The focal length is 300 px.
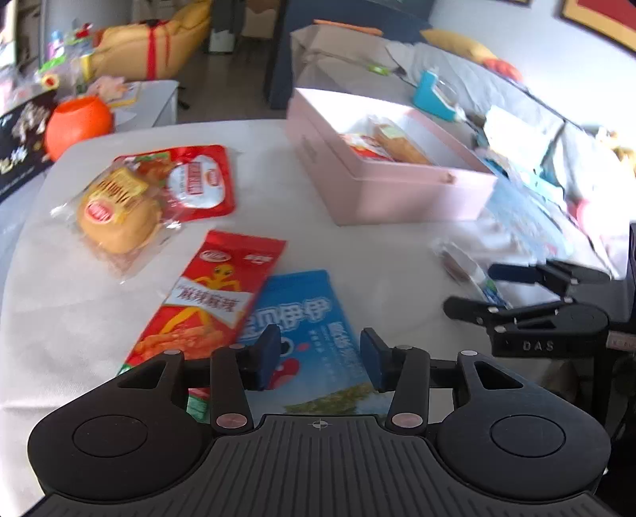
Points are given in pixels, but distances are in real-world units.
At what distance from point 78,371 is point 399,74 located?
73.34 inches

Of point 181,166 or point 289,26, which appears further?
point 289,26

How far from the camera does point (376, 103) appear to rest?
0.383 meters

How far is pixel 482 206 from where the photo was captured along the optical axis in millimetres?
319

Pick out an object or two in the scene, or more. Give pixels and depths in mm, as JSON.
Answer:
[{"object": "blue packet", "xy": [302, 318], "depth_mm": 175}, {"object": "red pouch", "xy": [198, 183], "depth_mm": 242}, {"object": "wrapped bun", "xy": [115, 214], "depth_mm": 174}, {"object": "long red packet", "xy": [210, 294], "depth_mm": 170}]

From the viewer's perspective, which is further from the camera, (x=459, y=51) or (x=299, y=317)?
(x=459, y=51)

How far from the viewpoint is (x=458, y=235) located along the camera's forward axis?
0.300m

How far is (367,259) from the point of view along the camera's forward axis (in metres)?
0.243

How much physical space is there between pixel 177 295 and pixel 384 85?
1.236 m

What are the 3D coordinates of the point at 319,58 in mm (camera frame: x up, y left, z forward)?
(1081, -4, 1314)

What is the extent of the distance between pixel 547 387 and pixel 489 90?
4.396 feet

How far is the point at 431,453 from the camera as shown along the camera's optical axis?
4.9cm

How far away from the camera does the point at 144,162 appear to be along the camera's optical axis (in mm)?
242

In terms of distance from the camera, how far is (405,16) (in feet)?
4.510

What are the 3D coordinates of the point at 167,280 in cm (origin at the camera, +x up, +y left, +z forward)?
(-1.2, 10.5, 18.6)

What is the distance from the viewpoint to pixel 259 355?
97 mm

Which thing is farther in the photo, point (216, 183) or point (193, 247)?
point (216, 183)

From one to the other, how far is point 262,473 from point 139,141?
0.384m
